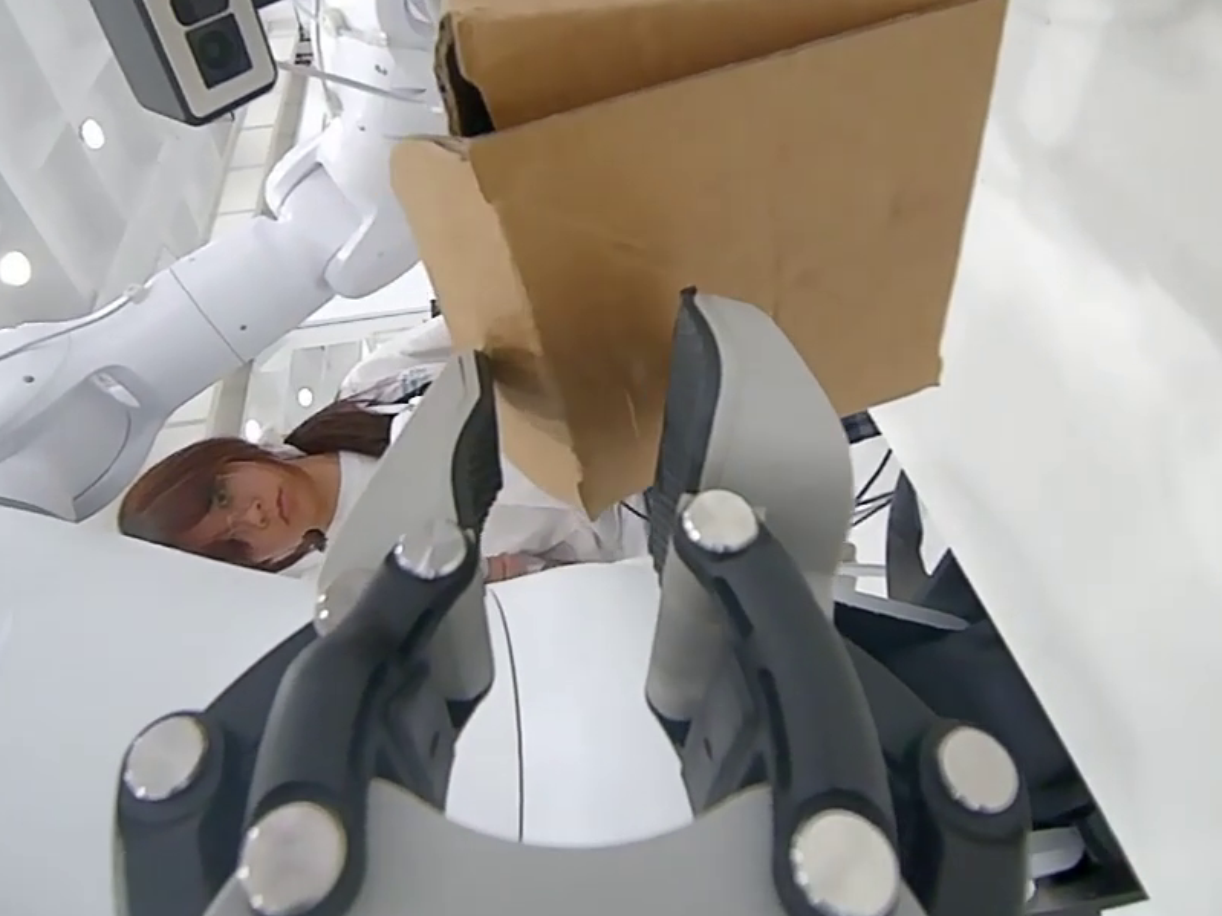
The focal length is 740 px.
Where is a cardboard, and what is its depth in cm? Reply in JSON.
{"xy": [754, 104], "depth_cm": 11.4}
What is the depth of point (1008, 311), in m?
0.248
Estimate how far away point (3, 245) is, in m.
4.655
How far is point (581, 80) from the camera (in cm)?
11.1
